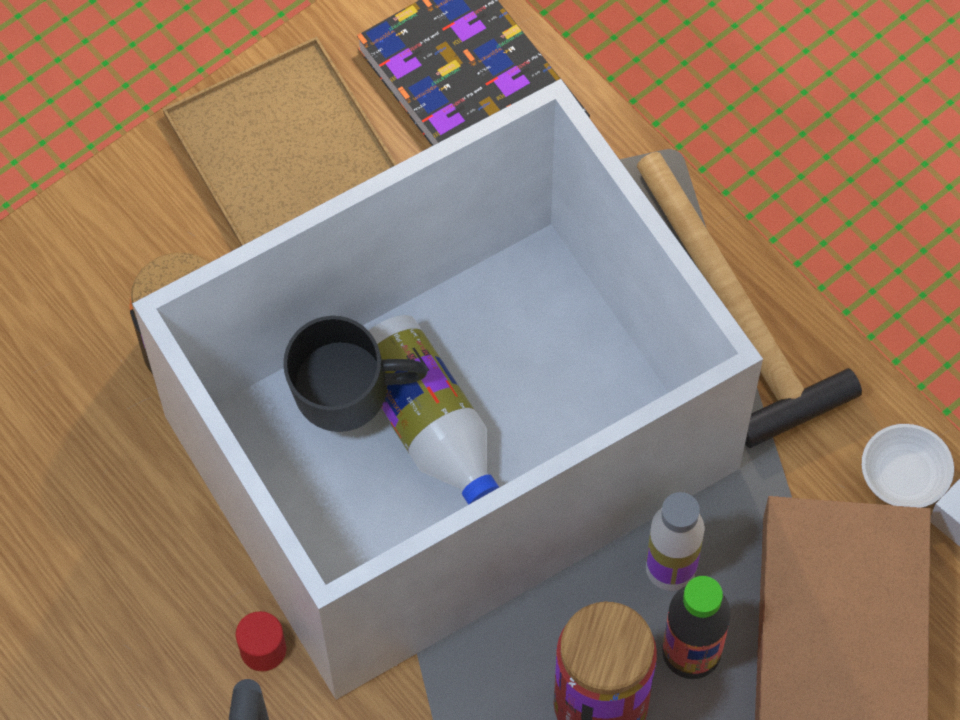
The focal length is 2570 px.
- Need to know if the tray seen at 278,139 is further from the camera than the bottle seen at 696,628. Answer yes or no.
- yes
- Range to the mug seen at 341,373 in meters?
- ~2.18 metres
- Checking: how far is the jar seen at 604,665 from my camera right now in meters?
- ~1.98 metres
